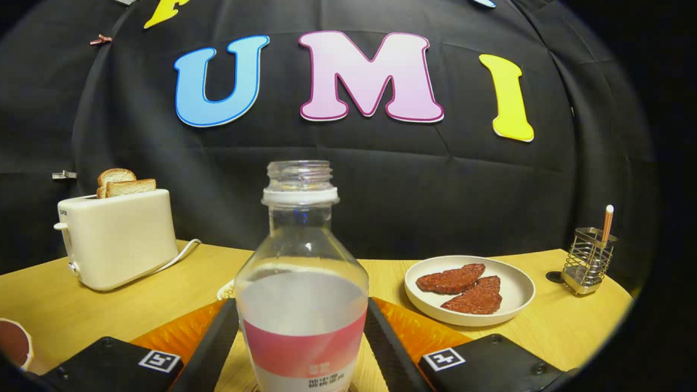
Weighing the spot at pixel (477, 212) against the spot at pixel (421, 291) for camera distance, the nearer is the spot at pixel (421, 291).
Weighing the spot at pixel (350, 185) against the spot at pixel (157, 239) for camera distance, the nearer is the spot at pixel (157, 239).
The depth at the spot at pixel (438, 142) is 55.1 cm.
From the viewpoint of this photo, the spot at pixel (368, 227) is 58.3 cm away.
The spot at pixel (256, 31) has a depth from the camera of 52.6 cm.
The distance of the spot at pixel (157, 239) from the spot at pixel (438, 142) is about 64.5 cm.
